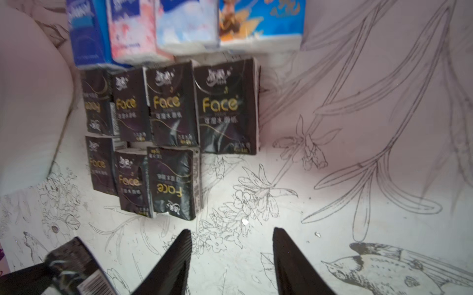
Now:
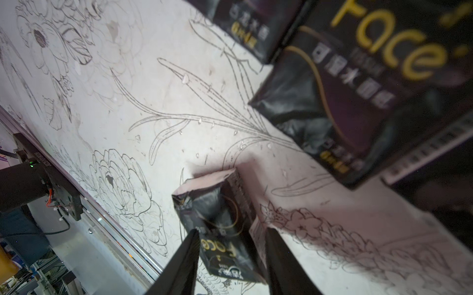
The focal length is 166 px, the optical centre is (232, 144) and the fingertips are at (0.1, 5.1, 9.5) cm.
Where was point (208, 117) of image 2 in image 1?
[128, 220]
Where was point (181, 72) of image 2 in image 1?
[113, 207]
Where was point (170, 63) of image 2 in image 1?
[108, 206]
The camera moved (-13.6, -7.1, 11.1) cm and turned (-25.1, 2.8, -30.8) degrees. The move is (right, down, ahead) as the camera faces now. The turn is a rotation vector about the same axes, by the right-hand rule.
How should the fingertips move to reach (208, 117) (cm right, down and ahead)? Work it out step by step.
In image 1: (128, 220)
Lens distortion: small
Without the rotation = (128, 220) rotated by (25.1, -2.8, 30.8) degrees = (114, 82)
Shift in x = 114 - 208 = -94 px
Pixels from centre = 114 - 232 = -118 px
Depth = (focal length · move right - pixels from centre · move ahead) / shift = (166 · (-13.6) - (-118) · 11.1) / (-94) = (-2257.6 - (-1309.8)) / (-94) = -947.8 / (-94) = 10.1 cm
Right of the camera = (x - centre x) · depth / focal length = (208 - 232) · 10.1 / 166 = -1.5 cm
Down from the camera = (y - centre y) · depth / focal length = (117 - 144) · 10.1 / 166 = -1.6 cm
Offset = (right, down, depth) - fingertips = (-1.5, -1.6, 10.1) - (0.1, 5.1, 9.5) = (-1.6, -6.7, 0.6) cm
Between the fingers? no
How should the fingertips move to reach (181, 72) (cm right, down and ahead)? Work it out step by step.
In image 1: (113, 207)
Lens distortion: small
Without the rotation = (113, 207) rotated by (25.1, -2.8, 30.8) degrees = (101, 61)
Shift in x = 101 - 181 = -80 px
Pixels from centre = 101 - 232 = -131 px
Depth = (focal length · move right - pixels from centre · move ahead) / shift = (166 · (-13.6) - (-131) · 11.1) / (-80) = (-2257.6 - (-1454.1)) / (-80) = -803.5 / (-80) = 10.0 cm
Right of the camera ≈ -3.1 cm
Down from the camera ≈ -4.1 cm
Offset = (right, down, depth) - fingertips = (-3.1, -4.1, 10.0) - (0.1, 5.1, 9.5) = (-3.2, -9.2, 0.5) cm
Between the fingers? no
